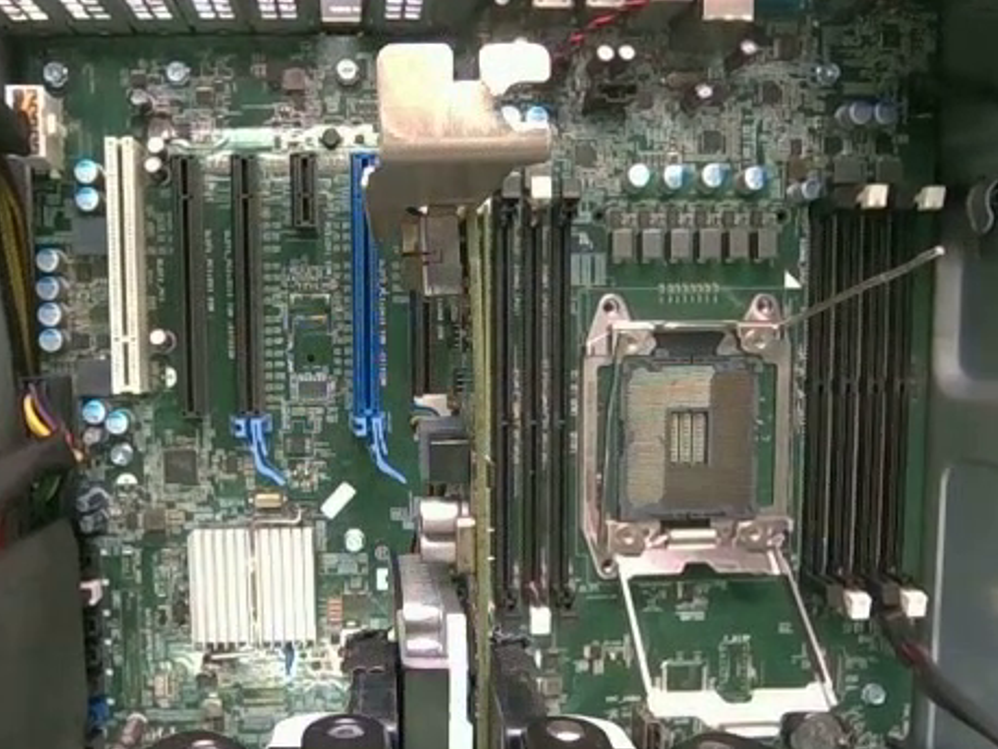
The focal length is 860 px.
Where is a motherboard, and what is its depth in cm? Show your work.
Location: (273, 388)
Opposite edges: (46, 369), (921, 384)
Size in pixels = sqrt((921 - 46)^2 + (384 - 369)^2) = 875 px
Real size: about 31.4 cm
Depth = focal length * real size / size in pixels = 860 * 31.4 / 875 = 30.9 cm
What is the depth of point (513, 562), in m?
0.308
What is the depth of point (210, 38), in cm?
29.4
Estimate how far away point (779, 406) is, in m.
0.309
